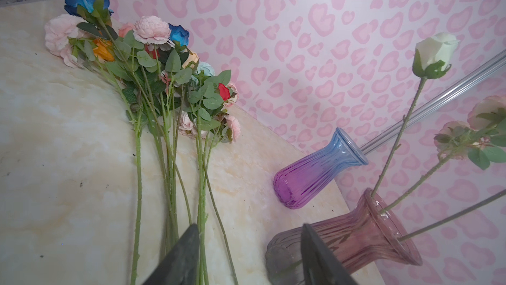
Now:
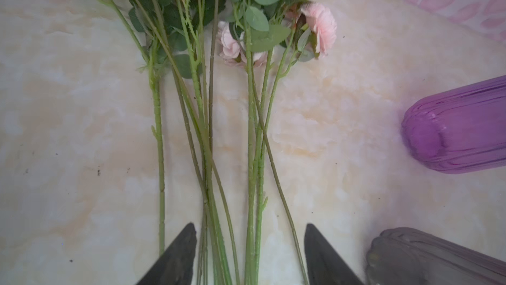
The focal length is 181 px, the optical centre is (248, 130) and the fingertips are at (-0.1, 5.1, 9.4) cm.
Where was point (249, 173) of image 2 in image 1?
[196, 199]
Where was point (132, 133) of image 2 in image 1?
[113, 161]
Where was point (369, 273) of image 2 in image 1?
[267, 265]
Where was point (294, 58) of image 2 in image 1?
[219, 139]
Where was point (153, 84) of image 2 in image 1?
[139, 132]
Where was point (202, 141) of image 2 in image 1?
[170, 173]
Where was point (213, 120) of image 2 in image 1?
[172, 163]
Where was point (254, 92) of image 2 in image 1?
[200, 150]
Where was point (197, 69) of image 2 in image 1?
[168, 131]
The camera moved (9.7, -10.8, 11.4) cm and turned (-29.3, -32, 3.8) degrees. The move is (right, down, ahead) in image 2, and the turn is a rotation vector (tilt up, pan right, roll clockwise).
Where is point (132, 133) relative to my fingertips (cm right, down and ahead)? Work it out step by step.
In image 1: (113, 161)
Lens distortion: small
Corrected for the turn = (113, 161) rotated by (29.3, 32, -3.8) degrees = (231, 71)
Parallax in x = 231 - 132 = 99 px
Pixels from centre = 231 - 248 = -17 px
Depth = (focal length * move right - pixels from centre * move ahead) / parallax = (181 * 9.7 - (-17) * 11.4) / 99 = (1755.7 - (-193.8)) / 99 = 1949.5 / 99 = 19.7 cm
Right of the camera = (x - centre x) * depth / focal length = (132 - 248) * 19.7 / 181 = -12.6 cm
Down from the camera = (y - centre y) * depth / focal length = (133 - 130) * 19.7 / 181 = 0.3 cm
From the fingertips = (right, down, depth) - fingertips = (-12.6, 0.3, 19.7) - (-0.1, 5.1, 9.4) = (-12.5, -4.8, 10.3) cm
Between the fingers? no
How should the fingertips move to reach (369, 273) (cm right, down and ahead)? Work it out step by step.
In image 1: (267, 265)
Lens distortion: small
Corrected for the turn = (267, 265) rotated by (29.3, 32, -3.8) degrees = (379, 162)
Parallax in y = 162 - 273 = -111 px
Pixels from centre = 162 - 130 = 32 px
Depth = (focal length * move down - pixels from centre * move ahead) / parallax = (181 * (-10.8) - 32 * 11.4) / (-111) = (-1954.8 - 364.8) / (-111) = -2319.6 / (-111) = 20.9 cm
Right of the camera: about 14.0 cm
Down from the camera: about 15.4 cm
From the fingertips = (right, down, depth) - fingertips = (14.0, 15.4, 20.9) - (-0.1, 5.1, 9.4) = (14.1, 10.3, 11.5) cm
Between the fingers? no
